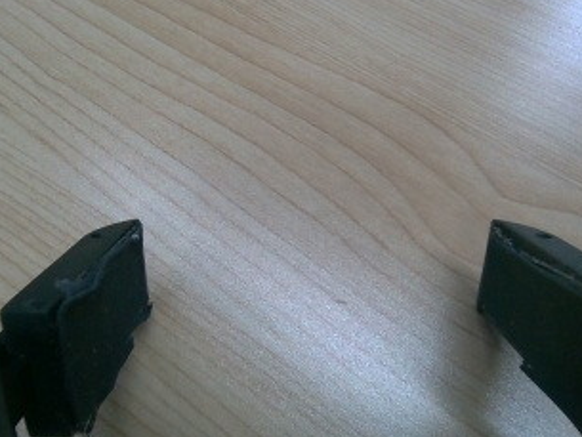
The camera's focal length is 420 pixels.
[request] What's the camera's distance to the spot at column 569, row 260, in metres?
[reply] 0.070 metres, roughly.
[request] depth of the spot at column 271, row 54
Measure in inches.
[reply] Close to 5.7 inches.
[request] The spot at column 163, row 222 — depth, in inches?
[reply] Maybe 4.4 inches.
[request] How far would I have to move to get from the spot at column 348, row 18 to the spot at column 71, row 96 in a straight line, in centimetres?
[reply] Looks like 10.1 centimetres.
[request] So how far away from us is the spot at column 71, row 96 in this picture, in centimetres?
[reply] Looks like 13.2 centimetres.
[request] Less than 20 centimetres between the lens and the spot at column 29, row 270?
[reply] Yes.
